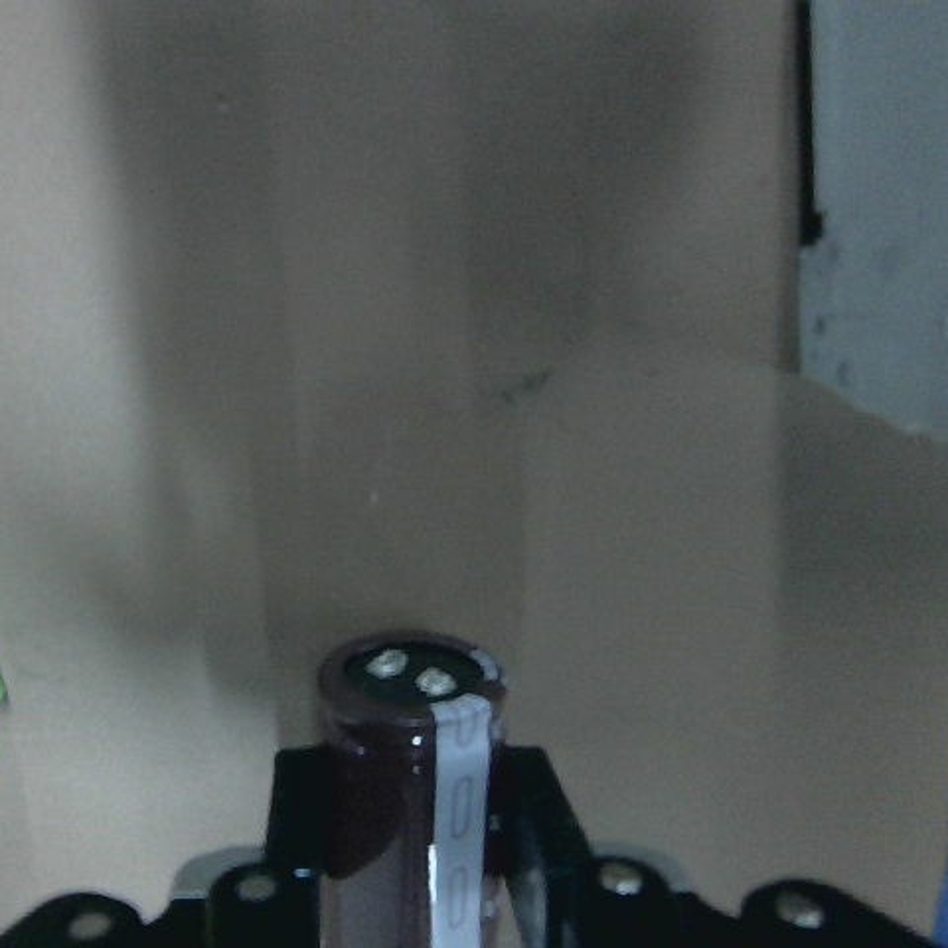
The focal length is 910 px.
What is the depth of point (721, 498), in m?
0.153
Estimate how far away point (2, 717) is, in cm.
16.4
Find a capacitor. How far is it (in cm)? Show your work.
Position in the image: (413, 700)
Endpoints: (330, 790), (488, 790)
Span in the image = 488 - 330 = 158 px
Physical span ≈ 2.4 cm
Distance from the camera = focal length * physical span / span in the image = 910 * 2.4 / 158 = 13.8 cm
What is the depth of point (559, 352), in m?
0.146
